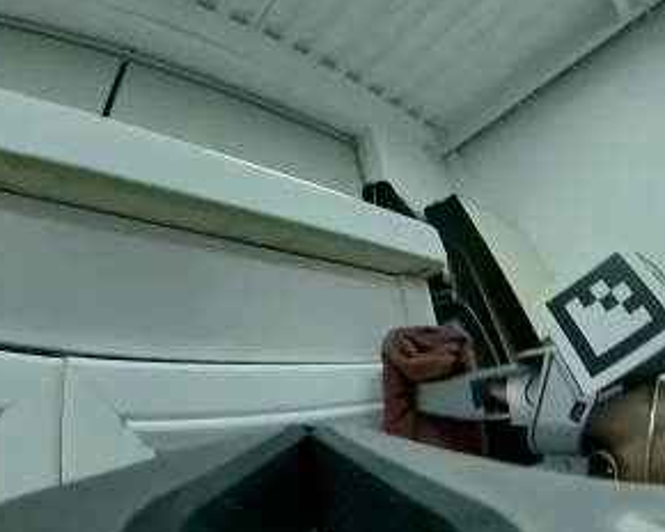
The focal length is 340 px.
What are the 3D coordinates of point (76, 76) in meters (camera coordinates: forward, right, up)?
(1.398, -1.339, 1.008)

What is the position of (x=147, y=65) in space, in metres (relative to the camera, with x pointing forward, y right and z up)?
(1.705, -1.085, 1.205)

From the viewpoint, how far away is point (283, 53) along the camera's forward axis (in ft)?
6.764

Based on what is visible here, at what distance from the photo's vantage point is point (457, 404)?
0.223 meters

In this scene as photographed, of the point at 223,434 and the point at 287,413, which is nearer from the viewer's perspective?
the point at 223,434

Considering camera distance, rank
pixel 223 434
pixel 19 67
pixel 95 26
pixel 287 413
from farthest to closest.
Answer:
pixel 95 26 > pixel 19 67 > pixel 287 413 > pixel 223 434

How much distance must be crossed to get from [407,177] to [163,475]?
2512mm

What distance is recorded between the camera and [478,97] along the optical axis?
8.553 ft

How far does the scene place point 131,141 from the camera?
196mm

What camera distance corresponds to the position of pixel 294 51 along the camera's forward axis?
2.121 metres

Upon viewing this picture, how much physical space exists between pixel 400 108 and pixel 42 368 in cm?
295.7

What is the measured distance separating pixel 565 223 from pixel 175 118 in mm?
2609

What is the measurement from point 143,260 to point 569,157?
2.838m

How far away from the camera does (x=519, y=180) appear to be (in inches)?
97.91

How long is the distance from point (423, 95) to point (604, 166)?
1440mm

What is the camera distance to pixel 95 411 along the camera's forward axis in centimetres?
15.3

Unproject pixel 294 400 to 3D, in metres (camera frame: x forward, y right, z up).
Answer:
(0.232, -0.025, -0.094)

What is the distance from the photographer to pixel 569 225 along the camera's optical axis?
7.173 feet

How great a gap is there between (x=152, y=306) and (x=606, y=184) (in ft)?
9.027

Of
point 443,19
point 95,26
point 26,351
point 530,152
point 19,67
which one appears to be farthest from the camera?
point 530,152

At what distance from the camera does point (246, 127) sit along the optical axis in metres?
1.995

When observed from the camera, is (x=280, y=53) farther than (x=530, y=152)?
No

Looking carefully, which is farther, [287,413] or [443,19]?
[443,19]
